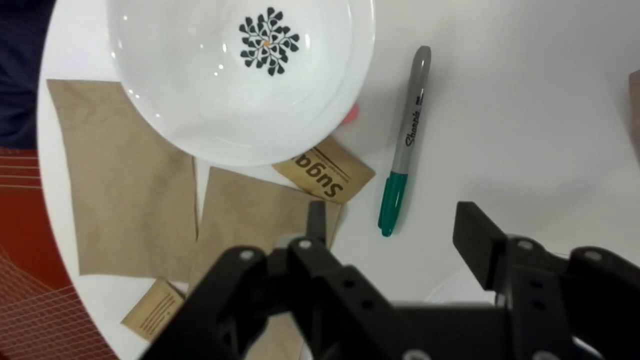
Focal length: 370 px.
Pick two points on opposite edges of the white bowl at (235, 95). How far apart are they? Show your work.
Real size ≈ 13.6 cm
Edges: (121, 83), (363, 83)
Apparent size = 363 - 121 = 242 px
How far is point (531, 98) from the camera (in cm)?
24.6
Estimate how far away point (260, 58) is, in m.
0.255
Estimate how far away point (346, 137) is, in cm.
27.0
